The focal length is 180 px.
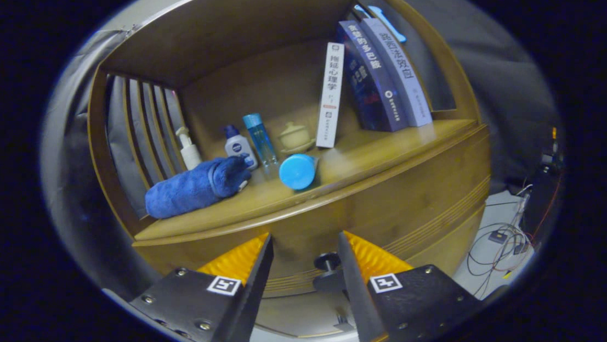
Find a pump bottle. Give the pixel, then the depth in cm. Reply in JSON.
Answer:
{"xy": [188, 149], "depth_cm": 37.6}

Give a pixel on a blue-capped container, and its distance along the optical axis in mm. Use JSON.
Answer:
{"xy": [298, 172], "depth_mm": 144}

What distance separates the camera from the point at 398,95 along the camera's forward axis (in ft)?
0.789

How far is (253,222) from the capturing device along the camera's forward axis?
0.144 metres

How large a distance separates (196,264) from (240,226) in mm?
93

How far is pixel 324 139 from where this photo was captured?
322 mm

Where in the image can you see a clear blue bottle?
(260, 138)

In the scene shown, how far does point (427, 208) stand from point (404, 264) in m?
0.095

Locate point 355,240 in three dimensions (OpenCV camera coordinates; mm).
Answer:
(39, 62, 125)

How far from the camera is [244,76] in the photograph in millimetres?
430

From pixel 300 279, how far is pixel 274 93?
19.05 inches

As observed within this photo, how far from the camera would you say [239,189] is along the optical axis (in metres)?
0.239

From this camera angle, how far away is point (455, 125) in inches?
6.26

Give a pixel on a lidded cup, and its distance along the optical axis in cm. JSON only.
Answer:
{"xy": [295, 136], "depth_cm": 37.4}

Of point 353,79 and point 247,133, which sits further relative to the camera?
point 247,133

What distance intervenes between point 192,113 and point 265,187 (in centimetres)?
43.1

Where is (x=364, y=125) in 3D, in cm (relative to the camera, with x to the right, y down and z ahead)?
(14.8, -12.5, 40.8)

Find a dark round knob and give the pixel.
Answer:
(328, 262)

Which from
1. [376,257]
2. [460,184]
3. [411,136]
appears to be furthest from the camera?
[411,136]

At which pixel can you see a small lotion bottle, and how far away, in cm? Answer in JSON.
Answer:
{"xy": [237, 144], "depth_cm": 41.0}

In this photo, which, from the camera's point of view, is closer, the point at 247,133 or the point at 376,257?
the point at 376,257

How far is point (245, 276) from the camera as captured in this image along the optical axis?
80 mm

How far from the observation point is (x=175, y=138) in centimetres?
36.8
